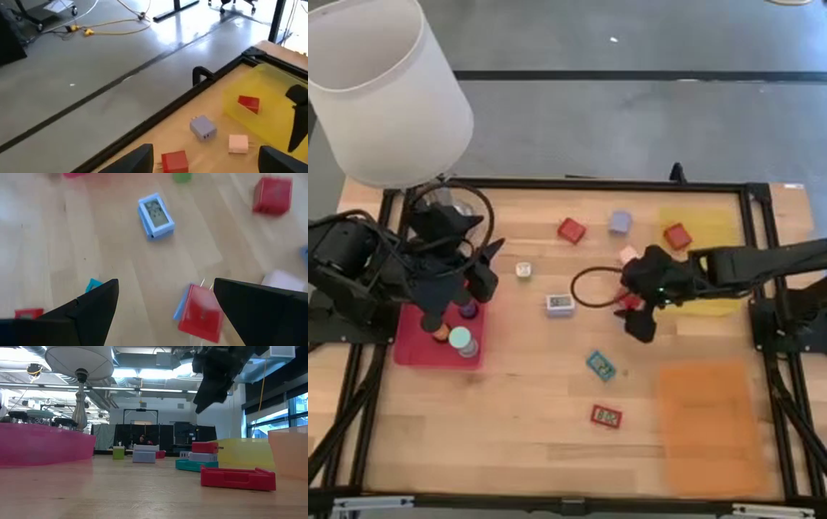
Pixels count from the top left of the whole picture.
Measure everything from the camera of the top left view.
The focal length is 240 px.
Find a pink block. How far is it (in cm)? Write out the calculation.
Position in the image: (238, 143)
Edges: (228, 144), (248, 144)
Apparent span = 248 - 228 = 20 px
Physical span: about 4.6 cm
Depth = focal length * physical span / apparent span = 240 * 4.6 / 20 = 55.2 cm
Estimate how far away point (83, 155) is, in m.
1.59
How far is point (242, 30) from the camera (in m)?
2.67
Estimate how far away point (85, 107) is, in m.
1.91
